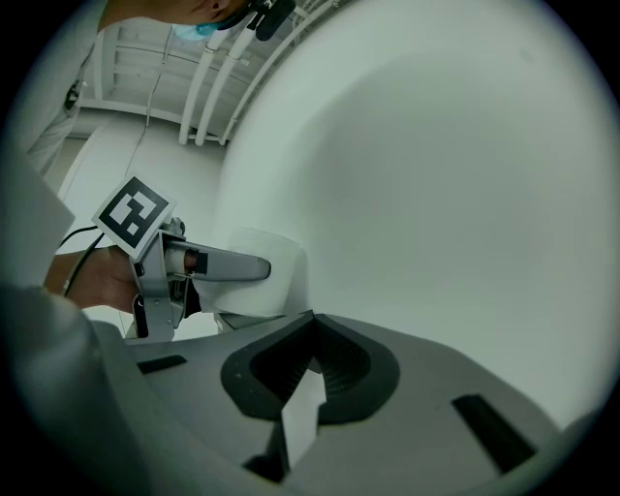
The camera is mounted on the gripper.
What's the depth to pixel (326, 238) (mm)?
about 187 millimeters
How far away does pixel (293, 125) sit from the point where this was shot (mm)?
about 294 millimeters
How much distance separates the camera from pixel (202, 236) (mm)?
about 1054 millimeters
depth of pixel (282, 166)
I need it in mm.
about 297 millimeters
